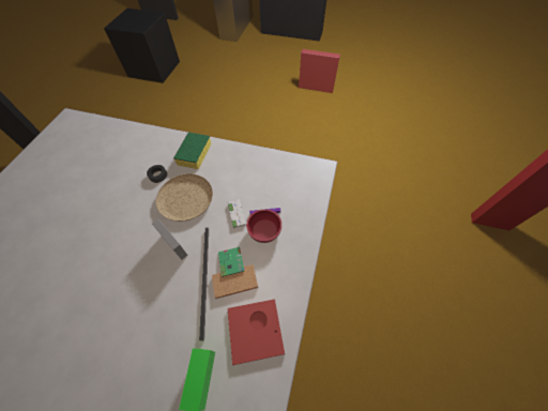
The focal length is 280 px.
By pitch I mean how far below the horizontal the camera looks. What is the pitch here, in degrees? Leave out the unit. 58
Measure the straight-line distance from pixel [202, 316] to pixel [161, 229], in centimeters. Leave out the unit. 22.0
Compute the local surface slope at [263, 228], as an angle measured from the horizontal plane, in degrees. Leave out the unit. 0
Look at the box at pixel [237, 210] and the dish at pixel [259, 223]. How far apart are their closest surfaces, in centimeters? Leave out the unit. 1.3
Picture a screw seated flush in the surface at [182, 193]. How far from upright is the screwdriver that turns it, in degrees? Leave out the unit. 0
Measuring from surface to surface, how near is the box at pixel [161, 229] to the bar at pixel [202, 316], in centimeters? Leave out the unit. 4.0
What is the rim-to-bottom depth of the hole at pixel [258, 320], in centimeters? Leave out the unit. 1.0
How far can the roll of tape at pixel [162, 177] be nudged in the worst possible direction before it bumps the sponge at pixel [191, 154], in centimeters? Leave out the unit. 3.5
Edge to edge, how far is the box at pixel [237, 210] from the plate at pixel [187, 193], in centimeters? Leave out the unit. 4.3
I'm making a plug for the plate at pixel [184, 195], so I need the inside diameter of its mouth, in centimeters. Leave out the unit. 15.2
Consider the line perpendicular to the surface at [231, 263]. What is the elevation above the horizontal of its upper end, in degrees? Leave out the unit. 77
